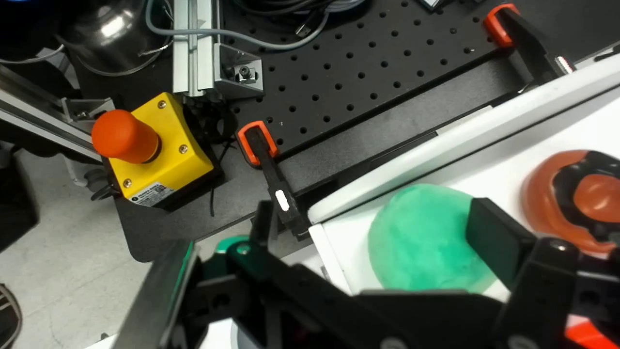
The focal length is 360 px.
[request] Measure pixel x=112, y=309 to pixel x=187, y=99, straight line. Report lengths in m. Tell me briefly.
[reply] About 0.986 m apart.
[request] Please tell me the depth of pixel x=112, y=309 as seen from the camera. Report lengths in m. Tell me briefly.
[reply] 1.068 m.
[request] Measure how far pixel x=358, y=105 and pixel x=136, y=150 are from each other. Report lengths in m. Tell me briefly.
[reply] I'd say 0.201 m.
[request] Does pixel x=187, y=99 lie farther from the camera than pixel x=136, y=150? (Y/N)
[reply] Y
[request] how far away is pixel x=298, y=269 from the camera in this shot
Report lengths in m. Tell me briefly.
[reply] It's about 0.098 m away.
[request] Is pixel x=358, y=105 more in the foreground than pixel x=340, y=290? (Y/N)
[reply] N
